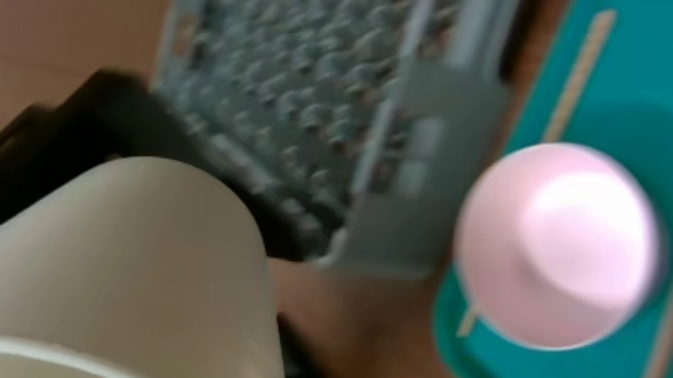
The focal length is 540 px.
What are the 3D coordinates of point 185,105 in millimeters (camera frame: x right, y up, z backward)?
(-217, 119, -766)

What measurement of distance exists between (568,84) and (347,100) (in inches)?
8.36

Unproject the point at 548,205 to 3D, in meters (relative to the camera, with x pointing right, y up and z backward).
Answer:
(0.132, -0.011, -0.352)

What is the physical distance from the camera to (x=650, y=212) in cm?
30.5

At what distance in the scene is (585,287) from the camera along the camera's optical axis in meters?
0.339

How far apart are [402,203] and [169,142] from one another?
26.8 centimetres

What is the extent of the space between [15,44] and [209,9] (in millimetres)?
272

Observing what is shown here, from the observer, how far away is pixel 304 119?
0.576 m

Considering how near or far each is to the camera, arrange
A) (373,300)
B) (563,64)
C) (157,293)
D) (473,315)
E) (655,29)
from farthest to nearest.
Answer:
1. (373,300)
2. (473,315)
3. (563,64)
4. (655,29)
5. (157,293)

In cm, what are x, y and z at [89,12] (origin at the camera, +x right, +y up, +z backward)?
(-35.0, 25.0, -74.7)

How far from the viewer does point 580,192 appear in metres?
0.338

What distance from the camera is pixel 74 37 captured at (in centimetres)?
75.1

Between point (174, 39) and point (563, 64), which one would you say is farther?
point (174, 39)

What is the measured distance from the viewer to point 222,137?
2.226ft

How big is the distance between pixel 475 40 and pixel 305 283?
12.33 inches

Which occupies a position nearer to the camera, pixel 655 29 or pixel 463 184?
pixel 655 29

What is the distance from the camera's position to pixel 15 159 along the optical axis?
0.489 ft

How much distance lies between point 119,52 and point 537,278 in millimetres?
675

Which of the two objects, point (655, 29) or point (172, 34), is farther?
point (172, 34)

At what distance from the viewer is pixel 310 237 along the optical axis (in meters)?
0.434

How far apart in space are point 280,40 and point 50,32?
0.354 meters

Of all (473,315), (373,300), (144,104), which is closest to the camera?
(144,104)

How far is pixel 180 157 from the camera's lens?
0.151 metres
